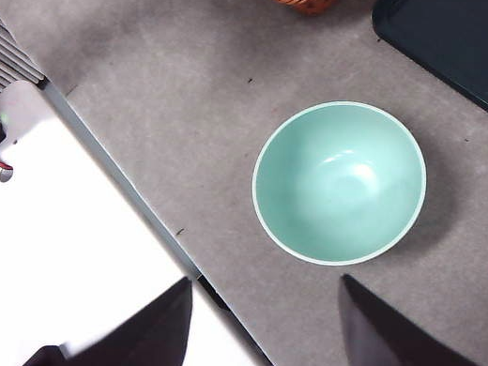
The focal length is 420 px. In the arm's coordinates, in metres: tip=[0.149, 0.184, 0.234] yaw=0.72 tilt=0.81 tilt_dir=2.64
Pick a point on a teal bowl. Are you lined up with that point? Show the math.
Teal bowl: pixel (338, 179)
Going straight down, the gripper lands at: (359, 331)
Offset right in the picture: about -0.007 m
Offset up in the picture: about 0.118 m
Picture right, in the arm's axes = (cos(yaw), sin(yaw)) = (cos(0.72), sin(0.72)) = (0.752, 0.659)
Picture up, in the arm's axes = (-sin(yaw), cos(yaw)) = (-0.659, 0.752)
Move = offset right * picture right + offset up * picture up = -0.007 * (0.752, 0.659) + 0.118 * (-0.659, 0.752) = (-0.083, 0.084) m
Target = tip + move = (0.149, 0.184) + (-0.083, 0.084) = (0.066, 0.268) m
Length of the move = sqrt((-0.083)^2 + 0.084^2) = 0.118 m
Lined up (within 0.02 m)? 0.118 >= 0.02, so no
